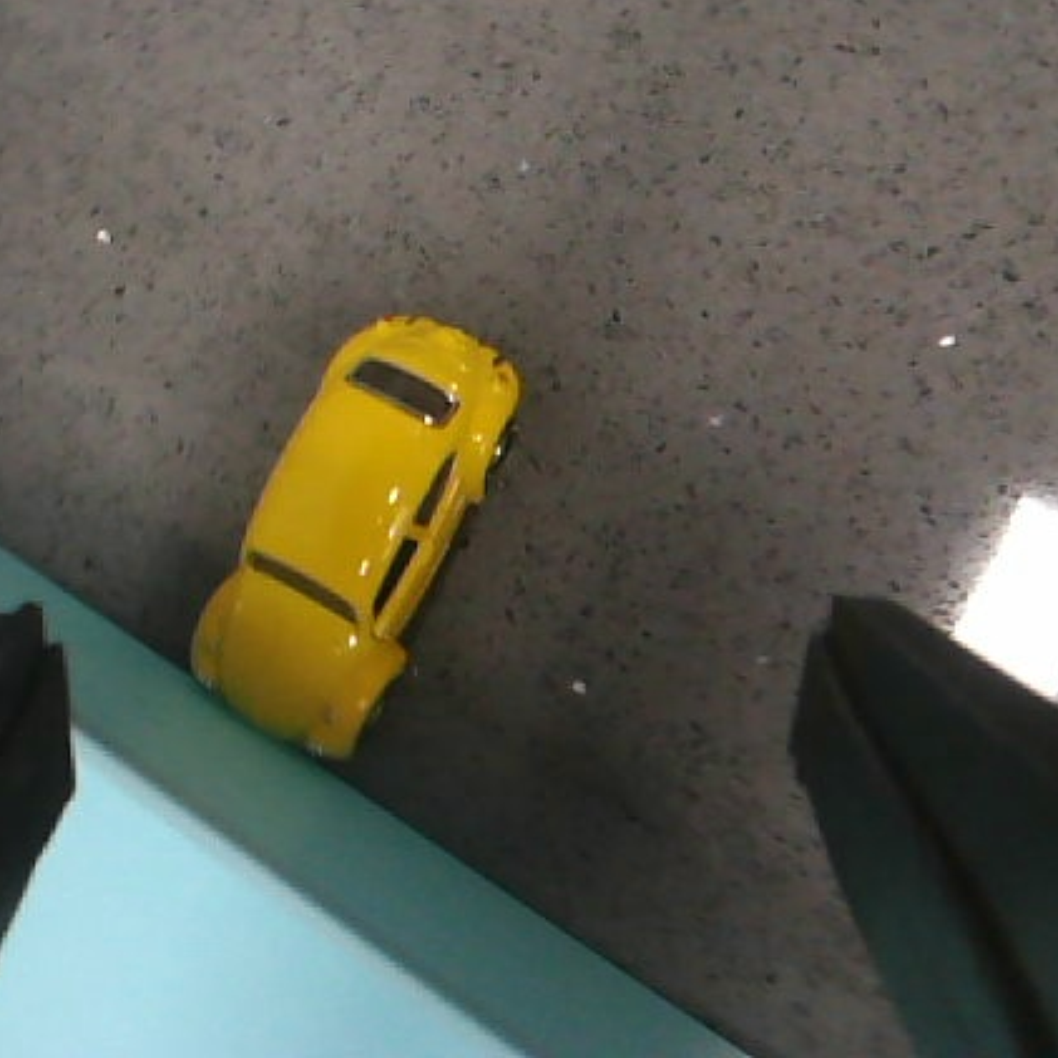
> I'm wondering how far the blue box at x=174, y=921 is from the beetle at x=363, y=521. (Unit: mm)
I'd say 115 mm.
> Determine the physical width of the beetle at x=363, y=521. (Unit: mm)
I'd put it at 47 mm.
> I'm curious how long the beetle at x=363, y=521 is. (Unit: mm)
It's about 106 mm long.
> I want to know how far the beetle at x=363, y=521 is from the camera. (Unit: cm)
The depth is 27.4 cm.
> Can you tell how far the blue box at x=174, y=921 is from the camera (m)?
Estimated at 0.304 m.
